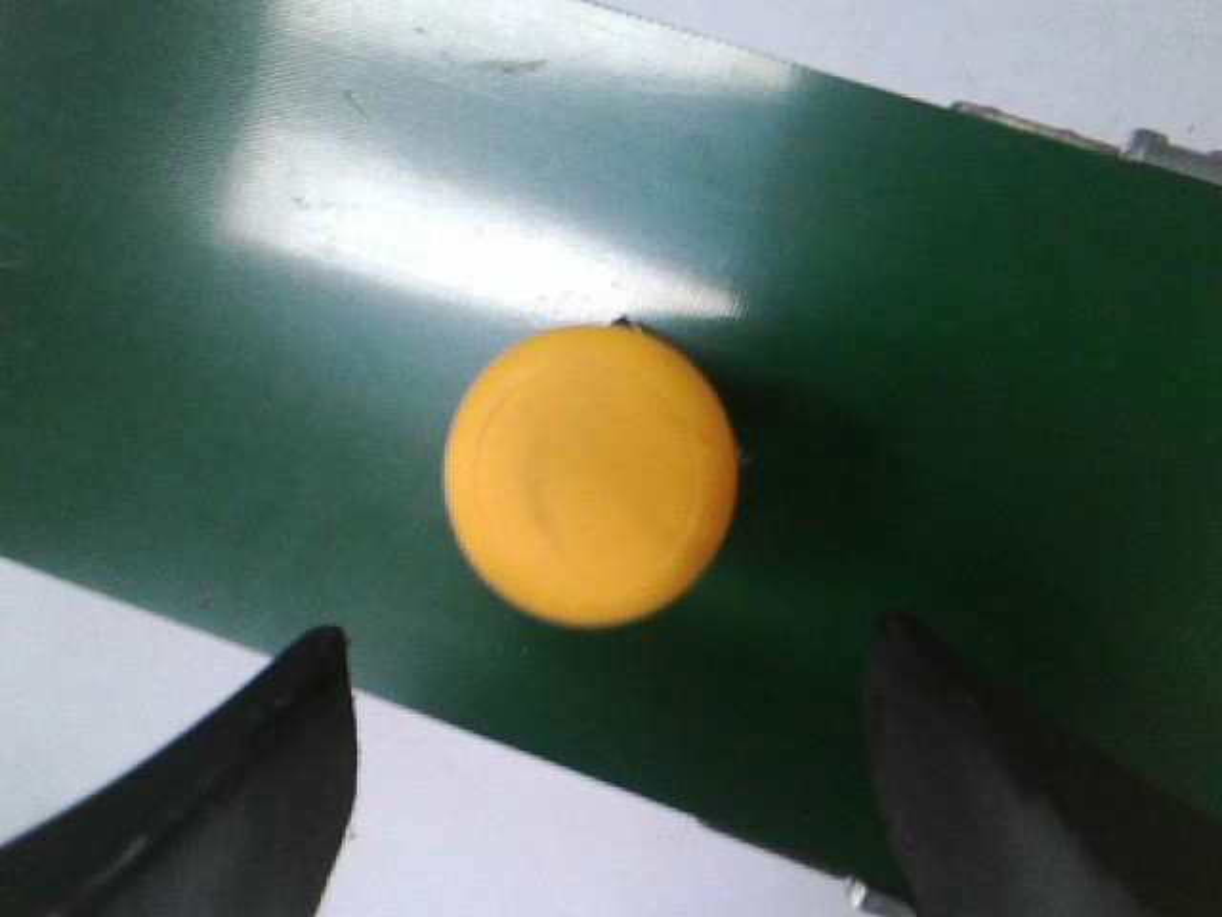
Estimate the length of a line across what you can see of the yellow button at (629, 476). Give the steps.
True span ≈ 4.4 cm
Edges: (445, 476), (736, 476)
Apparent span = 736 − 445 = 291 px
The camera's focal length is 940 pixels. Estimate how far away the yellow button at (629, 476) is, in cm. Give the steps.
Distance from the camera = focal length × true span / apparent span = 940 × 4.4 / 291 = 14.2 cm
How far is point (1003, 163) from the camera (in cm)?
18.3
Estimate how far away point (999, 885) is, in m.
0.082
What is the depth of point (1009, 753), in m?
0.082
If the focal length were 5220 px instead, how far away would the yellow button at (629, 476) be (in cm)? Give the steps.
Distance from the camera = focal length × true span / apparent span = 5220 × 4.4 / 291 = 78.9 cm
